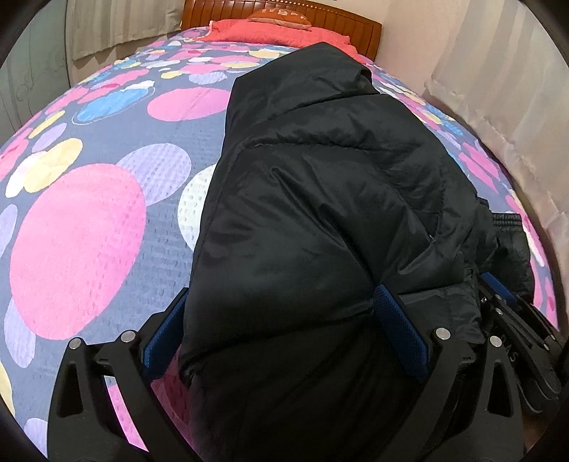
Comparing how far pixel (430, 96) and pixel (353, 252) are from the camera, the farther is pixel (430, 96).
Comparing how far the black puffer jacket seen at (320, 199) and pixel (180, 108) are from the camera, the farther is pixel (180, 108).
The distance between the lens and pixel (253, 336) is 7.5 centimeters.
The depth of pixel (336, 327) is 8.8 centimeters.
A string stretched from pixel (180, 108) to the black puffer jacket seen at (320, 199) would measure 26.1 centimeters.
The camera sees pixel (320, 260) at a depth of 8.5 centimeters.
